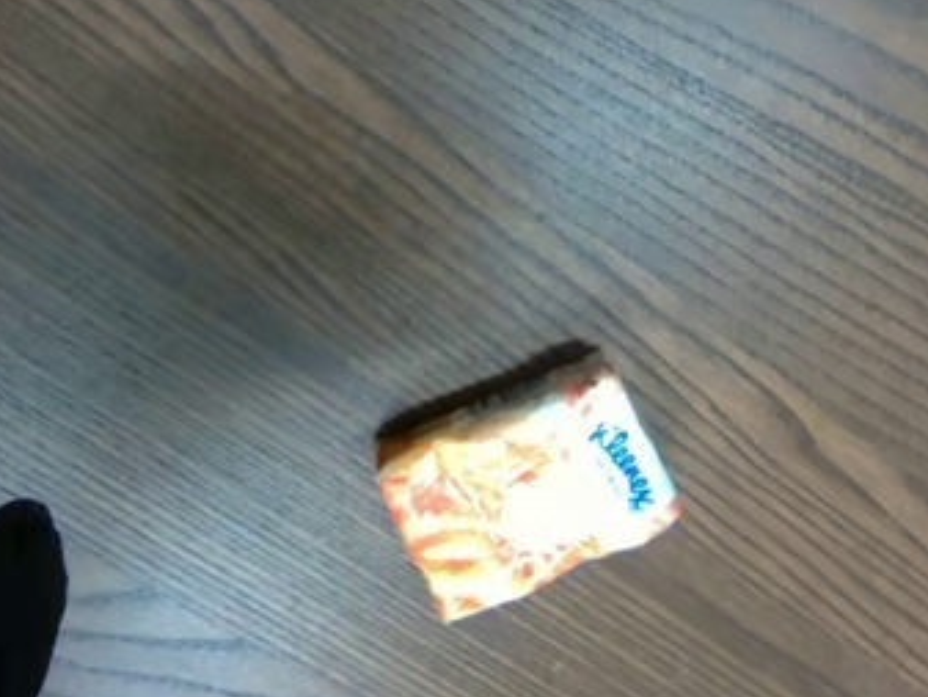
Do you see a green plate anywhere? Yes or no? No
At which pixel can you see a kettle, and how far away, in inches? Not in frame
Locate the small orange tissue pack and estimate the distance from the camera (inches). (527,494), 9.7 inches
